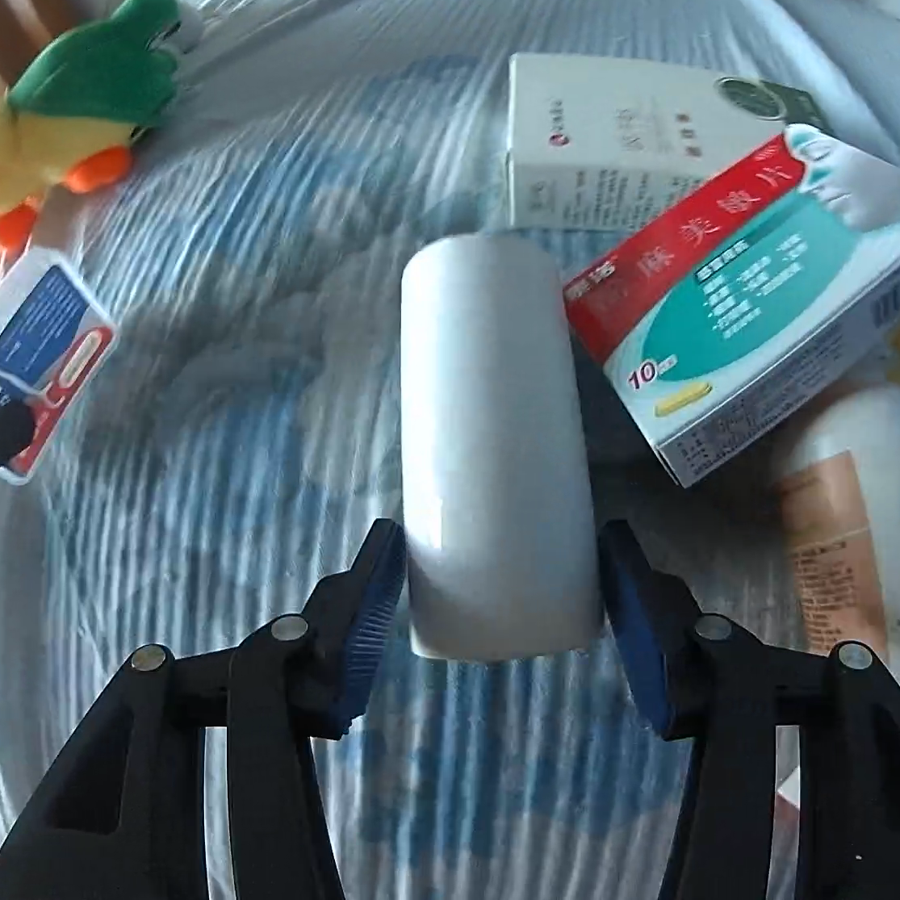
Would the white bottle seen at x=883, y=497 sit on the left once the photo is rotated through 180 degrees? yes
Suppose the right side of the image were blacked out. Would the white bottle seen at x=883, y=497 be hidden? yes
